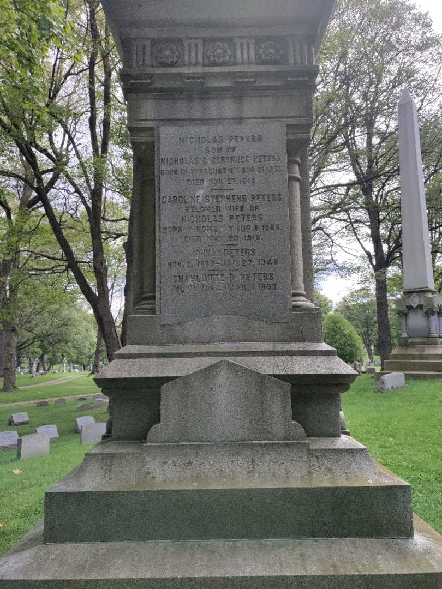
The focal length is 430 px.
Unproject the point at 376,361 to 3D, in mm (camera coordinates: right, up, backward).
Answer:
(28273, -12273, -79000)

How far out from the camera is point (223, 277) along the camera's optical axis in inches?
147

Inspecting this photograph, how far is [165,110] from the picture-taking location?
12.8ft

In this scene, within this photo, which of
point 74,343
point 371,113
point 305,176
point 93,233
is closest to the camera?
point 305,176

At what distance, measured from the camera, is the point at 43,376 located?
5172 centimetres

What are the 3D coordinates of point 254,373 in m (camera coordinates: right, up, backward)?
(0.24, -0.57, -3.12)

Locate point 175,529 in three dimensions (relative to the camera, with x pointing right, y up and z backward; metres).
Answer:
(-0.29, -1.48, -2.72)

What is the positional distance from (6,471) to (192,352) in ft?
20.1

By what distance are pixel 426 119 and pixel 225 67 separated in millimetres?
18773

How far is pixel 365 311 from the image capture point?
2322 inches

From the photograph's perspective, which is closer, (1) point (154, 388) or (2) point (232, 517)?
(2) point (232, 517)

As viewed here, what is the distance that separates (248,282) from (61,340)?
48.8 meters

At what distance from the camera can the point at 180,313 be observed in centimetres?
370

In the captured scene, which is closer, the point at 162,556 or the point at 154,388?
the point at 162,556

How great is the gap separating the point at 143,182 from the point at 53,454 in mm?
7066

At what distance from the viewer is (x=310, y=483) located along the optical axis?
9.27 feet

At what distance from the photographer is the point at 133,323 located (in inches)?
145

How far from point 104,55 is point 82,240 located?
32.7ft

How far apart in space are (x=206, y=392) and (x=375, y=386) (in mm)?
11889

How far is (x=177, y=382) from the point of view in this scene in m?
3.16

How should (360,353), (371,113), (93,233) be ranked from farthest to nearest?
1. (360,353)
2. (371,113)
3. (93,233)

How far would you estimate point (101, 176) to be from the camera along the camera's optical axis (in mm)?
12805

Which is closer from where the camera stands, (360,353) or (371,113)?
(371,113)
